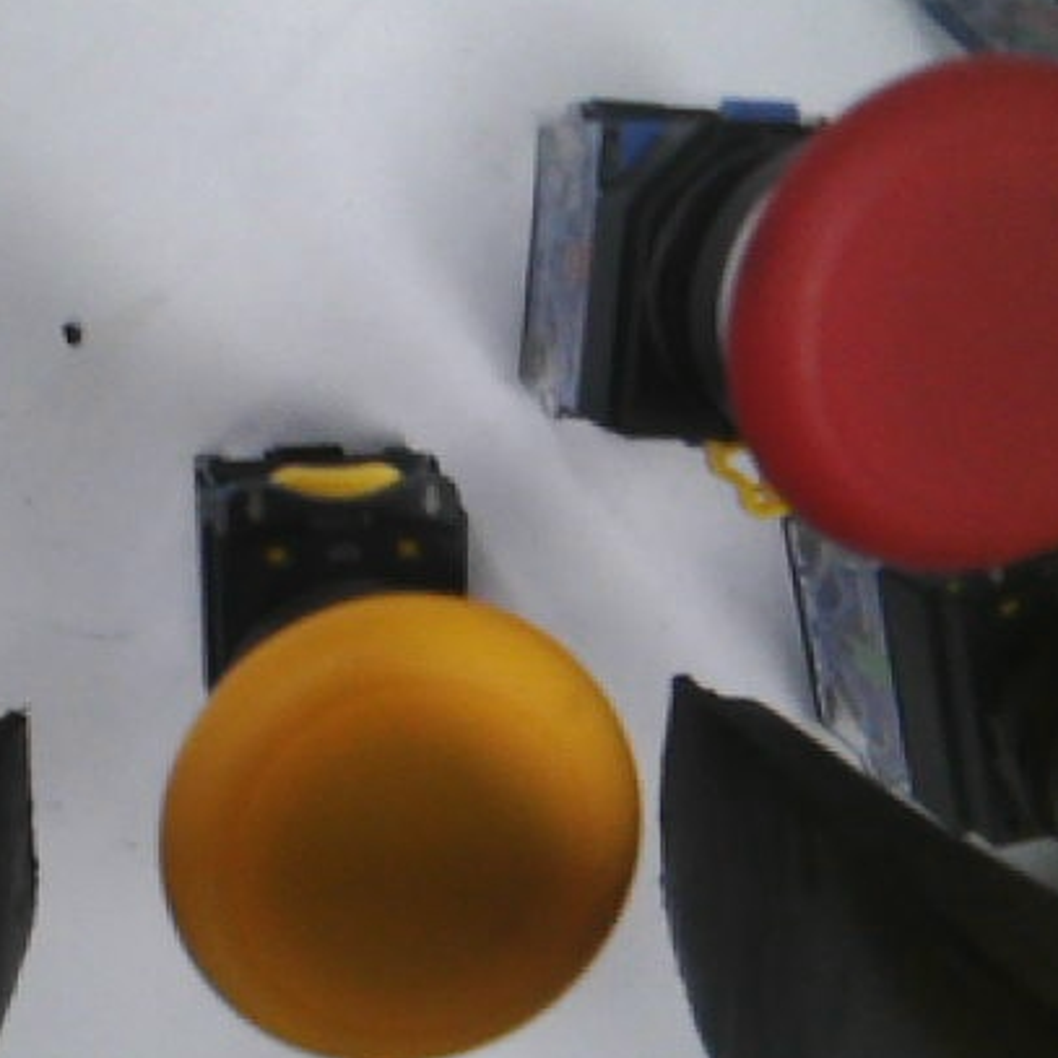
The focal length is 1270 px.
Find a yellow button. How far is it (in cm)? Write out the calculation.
Pixel: (404, 799)
Edges: (165, 829), (638, 829)
Apparent size = 638 - 165 = 473 px
Physical size ≈ 3.7 cm
Distance = focal length · physical size / apparent size = 1270 · 3.7 / 473 = 9.9 cm
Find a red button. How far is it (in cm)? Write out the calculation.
Pixel: (952, 310)
Edges: (951, 63), (951, 567)
Apparent size = 567 - 63 = 504 px
Physical size ≈ 3.8 cm
Distance = focal length · physical size / apparent size = 1270 · 3.8 / 504 = 9.6 cm
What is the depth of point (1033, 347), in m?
0.097
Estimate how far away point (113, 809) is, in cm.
17.6
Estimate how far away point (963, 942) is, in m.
0.076
